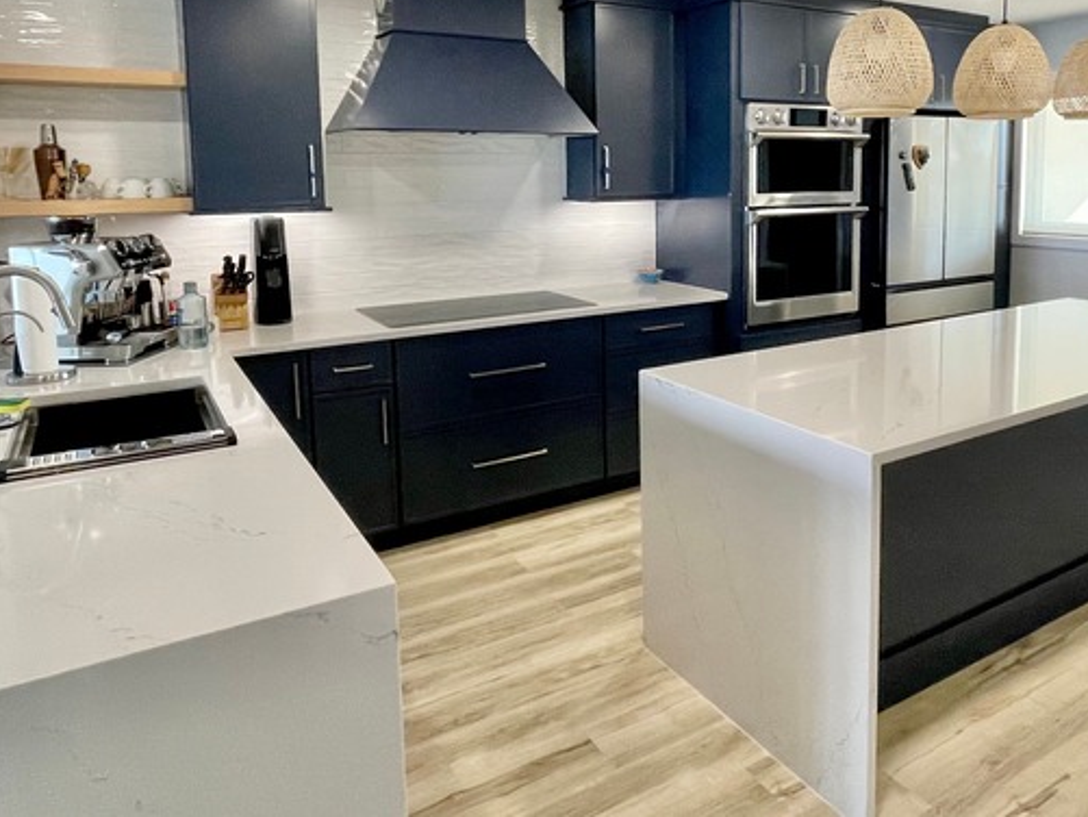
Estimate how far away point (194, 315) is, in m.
3.119
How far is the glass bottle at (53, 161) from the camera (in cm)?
323.2
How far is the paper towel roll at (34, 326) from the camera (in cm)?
249.8
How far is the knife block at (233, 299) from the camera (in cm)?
352.3
